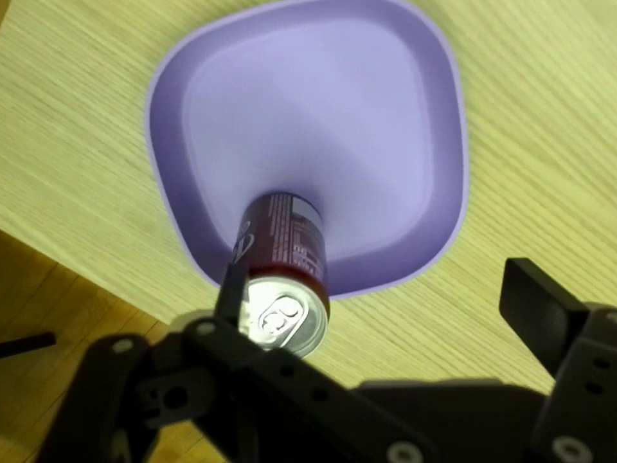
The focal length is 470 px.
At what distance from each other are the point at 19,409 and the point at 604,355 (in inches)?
66.26

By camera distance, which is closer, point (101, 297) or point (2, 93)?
point (2, 93)

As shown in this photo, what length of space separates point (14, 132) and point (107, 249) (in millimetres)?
98

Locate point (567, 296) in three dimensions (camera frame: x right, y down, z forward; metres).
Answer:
(0.071, 0.018, 0.132)

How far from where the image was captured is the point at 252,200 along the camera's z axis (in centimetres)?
31.8

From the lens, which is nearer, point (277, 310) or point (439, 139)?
point (277, 310)

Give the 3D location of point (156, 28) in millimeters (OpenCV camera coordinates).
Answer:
(-90, -120, 272)

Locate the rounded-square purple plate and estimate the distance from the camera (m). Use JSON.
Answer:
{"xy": [315, 96], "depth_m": 0.288}

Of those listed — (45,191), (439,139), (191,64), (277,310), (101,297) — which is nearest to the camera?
(277,310)

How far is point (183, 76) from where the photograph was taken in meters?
0.275

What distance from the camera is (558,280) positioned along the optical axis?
0.351 meters

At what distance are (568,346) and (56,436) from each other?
0.121m

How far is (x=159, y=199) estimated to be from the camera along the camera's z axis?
12.60 inches

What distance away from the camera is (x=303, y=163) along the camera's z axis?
307 millimetres

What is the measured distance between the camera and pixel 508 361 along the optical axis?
383mm

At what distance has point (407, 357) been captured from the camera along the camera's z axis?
1.251 ft

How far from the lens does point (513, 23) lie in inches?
10.83

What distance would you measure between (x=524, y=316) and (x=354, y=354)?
24.4 centimetres
